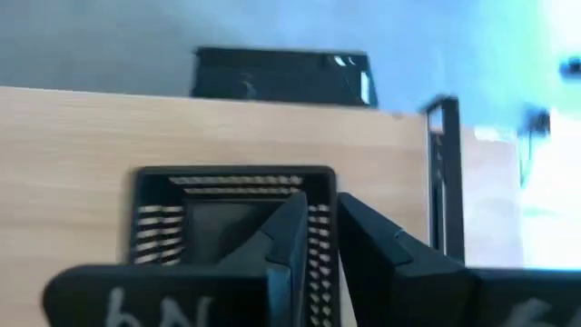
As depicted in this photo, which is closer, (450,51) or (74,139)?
(74,139)

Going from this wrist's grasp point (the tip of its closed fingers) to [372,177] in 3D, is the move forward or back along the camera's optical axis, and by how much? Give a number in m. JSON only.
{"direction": "forward", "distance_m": 0.142}

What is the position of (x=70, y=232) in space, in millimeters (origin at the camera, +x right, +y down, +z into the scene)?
(-164, 51, 218)

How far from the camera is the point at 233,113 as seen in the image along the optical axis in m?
0.248

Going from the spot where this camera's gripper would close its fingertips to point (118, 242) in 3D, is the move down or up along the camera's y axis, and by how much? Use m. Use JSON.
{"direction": "down", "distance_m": 0.042}

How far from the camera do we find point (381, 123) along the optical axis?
0.263 m

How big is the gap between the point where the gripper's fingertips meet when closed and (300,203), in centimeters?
1.5

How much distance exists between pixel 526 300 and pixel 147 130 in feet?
0.825

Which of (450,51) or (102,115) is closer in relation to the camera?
(102,115)

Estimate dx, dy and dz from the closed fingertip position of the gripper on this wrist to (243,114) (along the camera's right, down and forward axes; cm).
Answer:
(-4.9, -5.9, 14.0)

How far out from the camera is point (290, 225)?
0.260 feet

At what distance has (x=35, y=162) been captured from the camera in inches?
8.79

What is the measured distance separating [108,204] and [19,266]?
69 mm

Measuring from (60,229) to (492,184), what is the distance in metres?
0.379

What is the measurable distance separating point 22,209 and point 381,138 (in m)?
0.287

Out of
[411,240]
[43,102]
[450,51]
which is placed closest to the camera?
[411,240]

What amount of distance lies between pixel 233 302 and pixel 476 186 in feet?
1.035

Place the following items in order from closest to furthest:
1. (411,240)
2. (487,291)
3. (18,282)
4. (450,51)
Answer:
(487,291)
(411,240)
(18,282)
(450,51)

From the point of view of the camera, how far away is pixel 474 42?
0.859 m

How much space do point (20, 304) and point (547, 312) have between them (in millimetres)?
288

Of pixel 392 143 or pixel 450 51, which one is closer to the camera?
pixel 392 143

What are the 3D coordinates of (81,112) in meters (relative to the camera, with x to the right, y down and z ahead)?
(-0.167, -0.041, 0.235)

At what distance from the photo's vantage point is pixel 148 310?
35 mm

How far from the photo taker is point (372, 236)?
2.90 inches

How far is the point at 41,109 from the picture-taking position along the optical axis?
0.763ft

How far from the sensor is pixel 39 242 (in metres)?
0.214

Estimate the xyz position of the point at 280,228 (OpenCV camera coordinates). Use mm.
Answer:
(-3, 17, 78)
